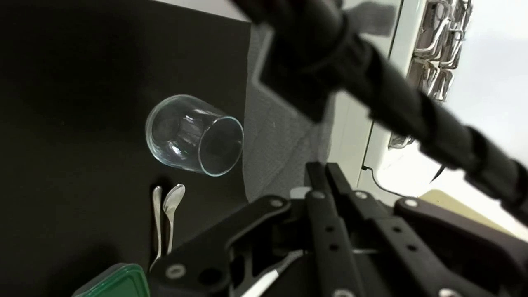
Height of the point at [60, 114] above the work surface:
0 millimetres
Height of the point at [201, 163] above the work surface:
100 millimetres
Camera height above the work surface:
324 millimetres
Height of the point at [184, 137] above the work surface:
25 millimetres
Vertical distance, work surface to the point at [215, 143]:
95 millimetres
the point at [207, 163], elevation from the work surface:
101 millimetres
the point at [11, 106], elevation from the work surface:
0 millimetres
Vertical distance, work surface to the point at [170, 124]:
18 millimetres
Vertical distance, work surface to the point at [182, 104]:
33 millimetres
